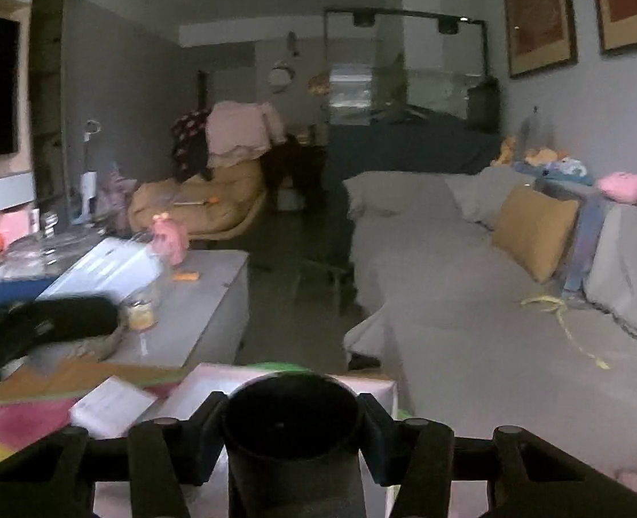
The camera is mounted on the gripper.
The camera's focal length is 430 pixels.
how far away is the point at (217, 341) from the camera in this shot
Reply in plain English.
Looking through the camera, the point at (217, 341) is about 106cm away.
Could you estimate how far the point at (439, 47) is from the camera? Reply in plain English.
The scene depth at the point at (439, 47) is 244cm.
Note to self: check how much farther the point at (275, 168) is from the camera than the point at (487, 101). Reply in plain English.
The additional distance from the camera to the point at (275, 168), beyond the point at (487, 101), is 86cm.
Give the depth of the point at (161, 462) relative to the camera. Reply in plain English.
The scene depth at the point at (161, 462) is 7cm.
From where the camera stands, is the point at (537, 271) or the point at (132, 85) closer? Reply in plain English.
Looking at the point at (537, 271) and the point at (132, 85), the camera sits closer to the point at (537, 271).
Measure the straight-line distance from the point at (537, 271) to the point at (275, 168). Reply in plain English.
A string stretched from the point at (537, 271) to the point at (275, 168) would measure 232cm.
